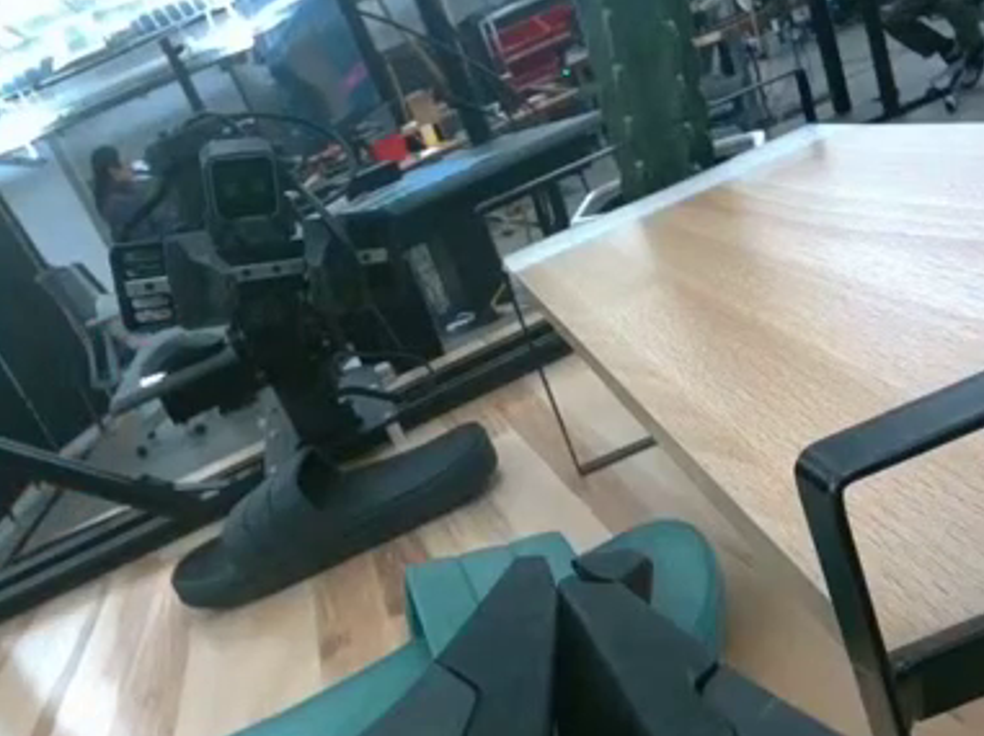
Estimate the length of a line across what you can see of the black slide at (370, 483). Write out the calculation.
Physical size: about 24.3 cm
Edges: (174, 573), (484, 431)
Size in pixels = sqrt((484 - 174)^2 + (573 - 431)^2) = 341 px
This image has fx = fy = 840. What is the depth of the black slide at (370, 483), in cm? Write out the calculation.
Depth = focal length * physical size / size in pixels = 840 * 24.3 / 341 = 59.9 cm
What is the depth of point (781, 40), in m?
3.185
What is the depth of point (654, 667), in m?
0.074
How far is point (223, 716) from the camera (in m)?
0.456
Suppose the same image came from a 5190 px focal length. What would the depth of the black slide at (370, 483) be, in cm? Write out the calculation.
Depth = focal length * physical size / size in pixels = 5190 * 24.3 / 341 = 369.8 cm
